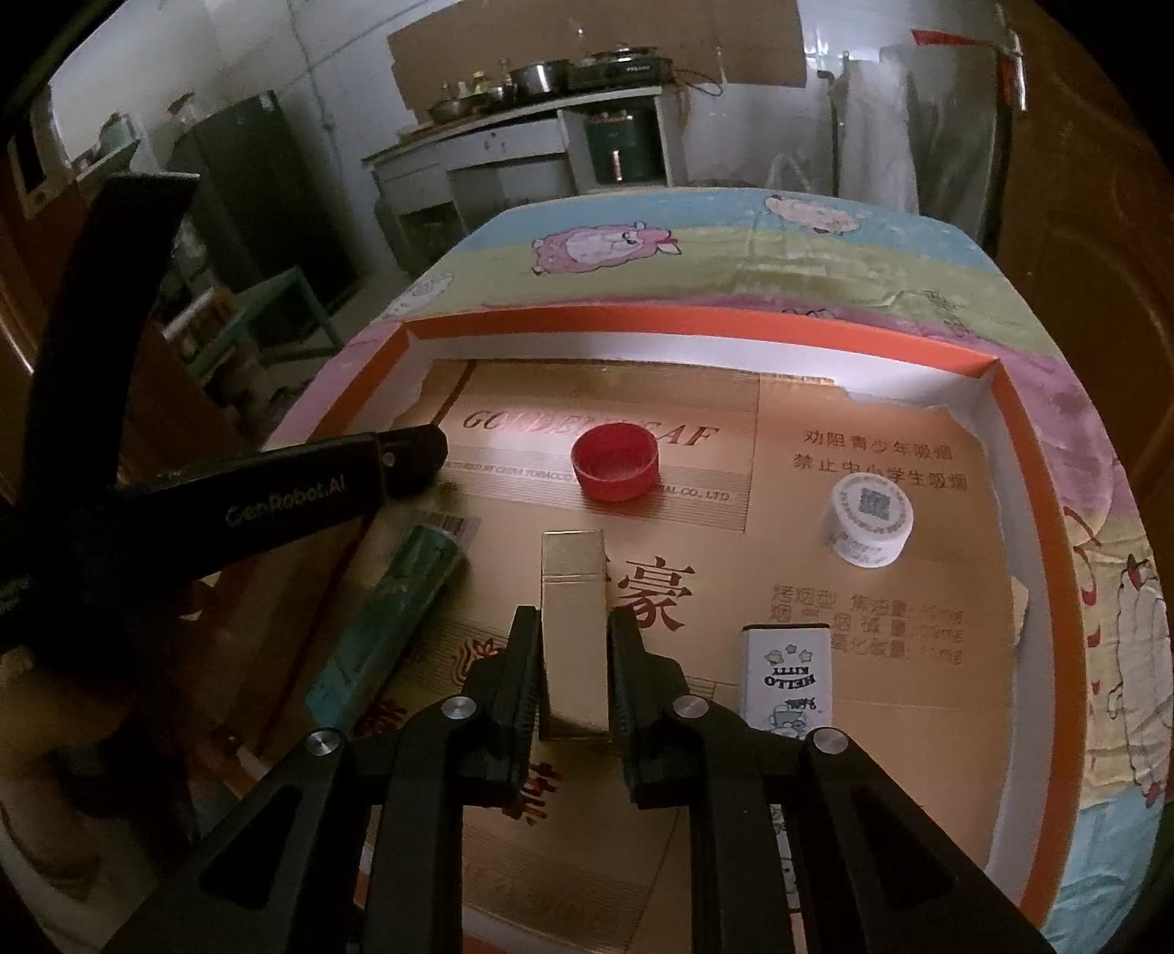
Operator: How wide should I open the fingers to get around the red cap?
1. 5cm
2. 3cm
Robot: 2.
